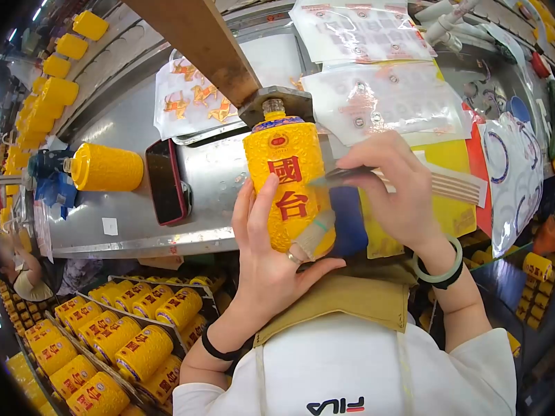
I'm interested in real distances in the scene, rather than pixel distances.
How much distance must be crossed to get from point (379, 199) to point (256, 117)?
0.185m

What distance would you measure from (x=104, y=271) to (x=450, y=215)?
7.028 feet

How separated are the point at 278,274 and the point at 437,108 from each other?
389mm

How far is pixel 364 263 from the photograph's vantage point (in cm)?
39.3

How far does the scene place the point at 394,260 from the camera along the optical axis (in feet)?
1.439

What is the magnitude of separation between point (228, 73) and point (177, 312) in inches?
22.44

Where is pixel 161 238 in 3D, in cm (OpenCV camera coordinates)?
(-24.9, 6.7, 40.8)

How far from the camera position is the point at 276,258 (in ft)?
0.682

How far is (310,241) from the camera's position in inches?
7.91

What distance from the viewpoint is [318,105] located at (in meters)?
0.310

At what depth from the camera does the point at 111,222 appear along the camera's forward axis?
17.23 inches

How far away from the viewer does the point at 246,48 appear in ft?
1.094

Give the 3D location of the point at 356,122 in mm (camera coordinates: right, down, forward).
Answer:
(125, -138, 308)

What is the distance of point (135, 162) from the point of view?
0.374 metres

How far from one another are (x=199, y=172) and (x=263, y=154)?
0.697 ft

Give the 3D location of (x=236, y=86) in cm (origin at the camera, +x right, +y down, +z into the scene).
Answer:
(-4.5, -12.9, 19.8)

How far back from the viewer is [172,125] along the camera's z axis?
36.1 cm

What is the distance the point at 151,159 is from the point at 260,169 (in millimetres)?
572
